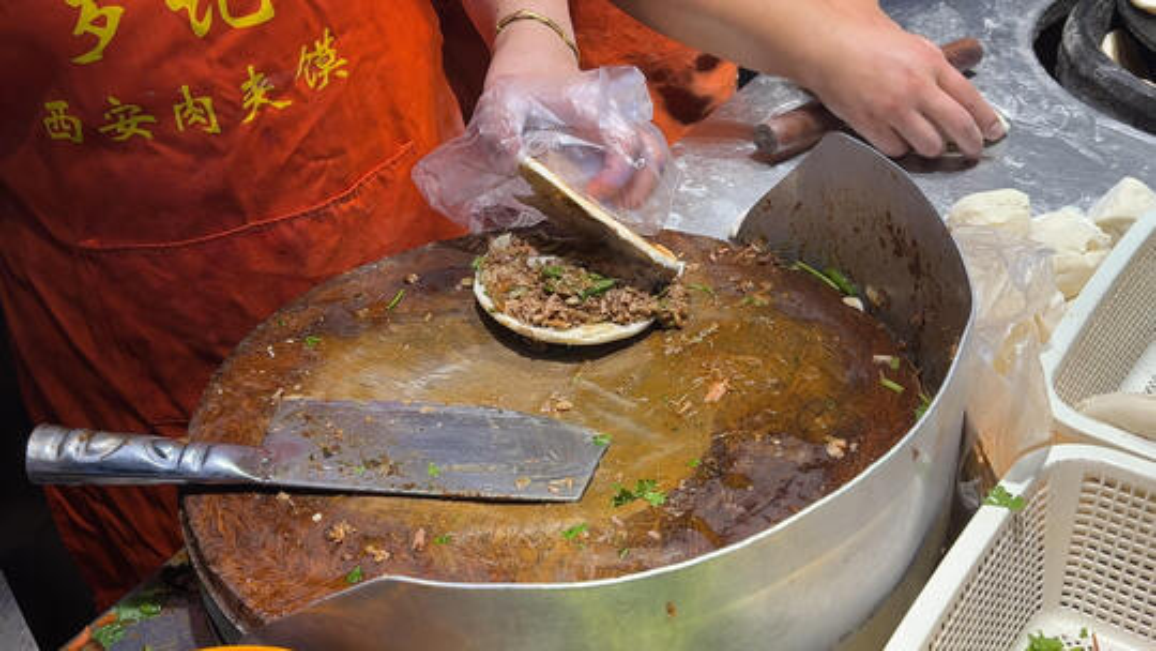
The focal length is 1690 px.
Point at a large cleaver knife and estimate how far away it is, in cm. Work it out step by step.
Pixel: (347, 452)
Opposite edges: (26, 461), (604, 448)
Span in pixels = sqrt((604 - 26)^2 + (461 - 448)^2) = 578 px
True span: about 31.1 cm
Depth = focal length * true span / span in pixels = 1690 * 31.1 / 578 = 90.9 cm
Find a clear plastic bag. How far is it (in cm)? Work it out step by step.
Pixel: (1007, 345)
Opposite edges: (977, 504), (1009, 234)
Span in pixels = sqrt((1009 - 977)^2 + (504 - 234)^2) = 272 px
True span: about 15.4 cm
Depth = focal length * true span / span in pixels = 1690 * 15.4 / 272 = 95.7 cm
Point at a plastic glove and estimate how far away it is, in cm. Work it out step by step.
Pixel: (561, 133)
Opposite edges: (414, 170), (660, 133)
Span in pixels = sqrt((660 - 414)^2 + (170 - 133)^2) = 249 px
True span: about 16.8 cm
Depth = focal length * true span / span in pixels = 1690 * 16.8 / 249 = 114.0 cm
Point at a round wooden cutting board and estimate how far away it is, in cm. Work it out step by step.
Pixel: (651, 401)
Opposite edges: (183, 497), (915, 375)
Span in pixels = sqrt((915 - 183)^2 + (497 - 375)^2) = 742 px
True span: about 41.9 cm
Depth = focal length * true span / span in pixels = 1690 * 41.9 / 742 = 95.4 cm
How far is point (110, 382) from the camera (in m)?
1.190
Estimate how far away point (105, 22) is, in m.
1.022
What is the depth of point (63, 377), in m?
1.207
